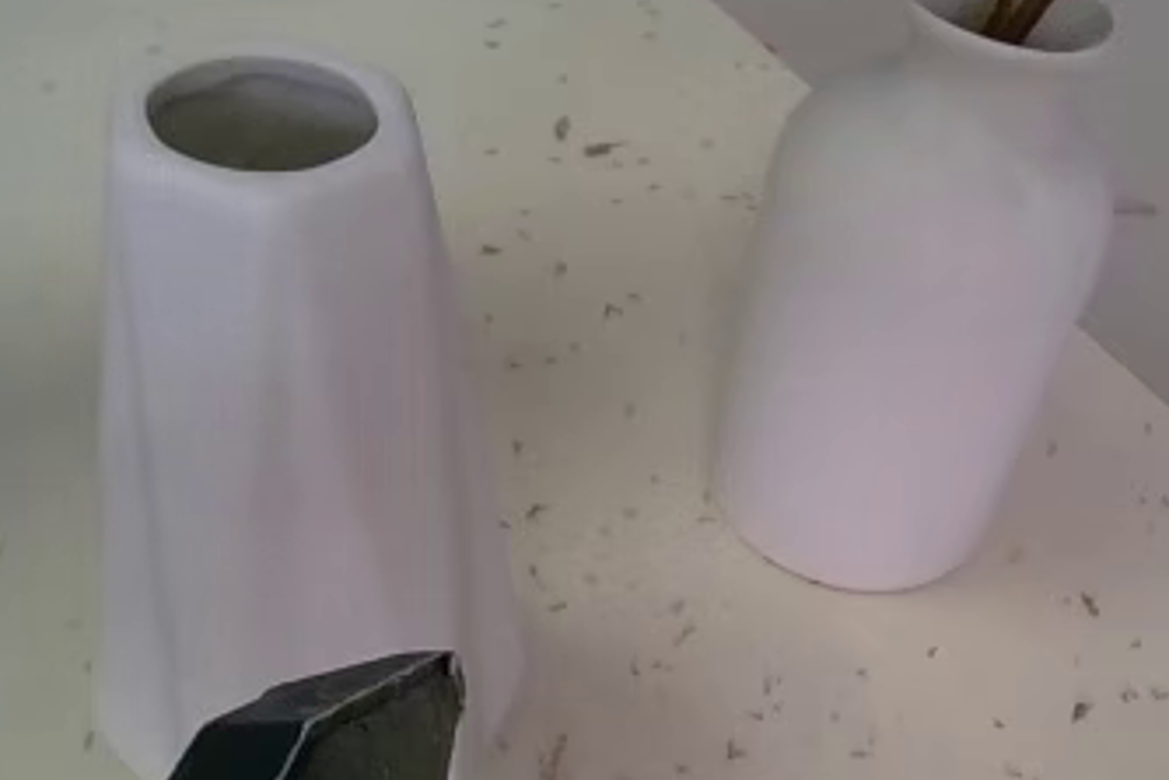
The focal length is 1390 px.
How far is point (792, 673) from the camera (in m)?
0.324
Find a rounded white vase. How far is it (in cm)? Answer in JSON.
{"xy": [936, 222], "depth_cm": 27.0}
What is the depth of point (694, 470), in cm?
36.2
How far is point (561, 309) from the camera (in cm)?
39.4
